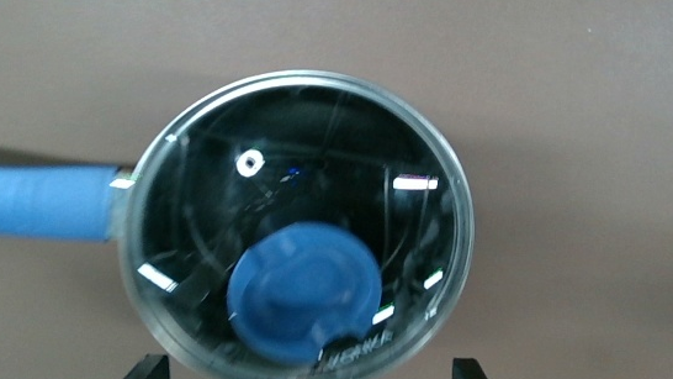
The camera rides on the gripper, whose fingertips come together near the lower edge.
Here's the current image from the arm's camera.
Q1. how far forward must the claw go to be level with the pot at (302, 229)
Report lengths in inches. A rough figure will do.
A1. 2 inches

